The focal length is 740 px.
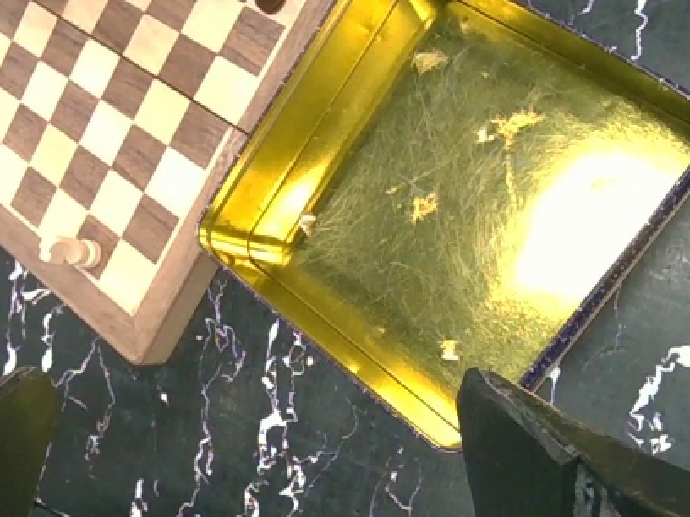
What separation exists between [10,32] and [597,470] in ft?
1.585

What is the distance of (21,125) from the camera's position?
0.457m

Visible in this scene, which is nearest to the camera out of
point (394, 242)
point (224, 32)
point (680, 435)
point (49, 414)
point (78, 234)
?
point (49, 414)

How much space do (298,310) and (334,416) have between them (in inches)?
2.39

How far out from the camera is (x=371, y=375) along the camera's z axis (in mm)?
340

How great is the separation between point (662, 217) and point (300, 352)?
18.9cm

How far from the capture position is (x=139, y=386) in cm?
43.1

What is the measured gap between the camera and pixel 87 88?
1.434ft

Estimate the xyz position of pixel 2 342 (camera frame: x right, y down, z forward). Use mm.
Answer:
(-234, 57, 480)

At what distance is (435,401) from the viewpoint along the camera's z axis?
355 mm

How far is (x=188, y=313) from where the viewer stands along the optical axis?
0.415 metres

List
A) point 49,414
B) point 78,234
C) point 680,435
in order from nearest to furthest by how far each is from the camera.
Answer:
point 49,414 → point 680,435 → point 78,234

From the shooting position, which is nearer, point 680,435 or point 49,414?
point 49,414

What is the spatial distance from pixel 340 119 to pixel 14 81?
0.752 feet

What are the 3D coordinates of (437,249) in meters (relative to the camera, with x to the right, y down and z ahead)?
(0.044, -0.004, 0.362)

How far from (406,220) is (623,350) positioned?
0.382 ft

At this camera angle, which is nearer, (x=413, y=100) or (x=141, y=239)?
(x=413, y=100)

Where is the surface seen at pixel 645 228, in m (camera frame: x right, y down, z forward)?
(0.112, -0.011, 0.284)

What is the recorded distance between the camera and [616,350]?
33.1 centimetres

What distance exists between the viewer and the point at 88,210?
1.404ft

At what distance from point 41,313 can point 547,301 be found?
0.319 m

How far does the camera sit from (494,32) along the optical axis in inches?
14.24

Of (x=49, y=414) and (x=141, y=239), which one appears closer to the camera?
(x=49, y=414)
